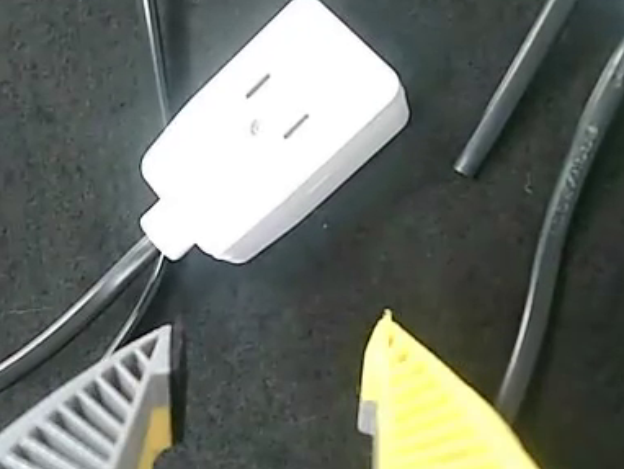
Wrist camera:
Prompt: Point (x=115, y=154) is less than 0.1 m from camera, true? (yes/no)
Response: No.

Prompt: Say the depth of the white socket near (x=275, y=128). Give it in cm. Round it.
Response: 14 cm.

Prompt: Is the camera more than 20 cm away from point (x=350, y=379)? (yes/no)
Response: No.

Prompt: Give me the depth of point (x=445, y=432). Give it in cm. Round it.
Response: 10 cm.

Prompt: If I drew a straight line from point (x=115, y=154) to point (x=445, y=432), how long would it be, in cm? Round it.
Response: 10 cm.

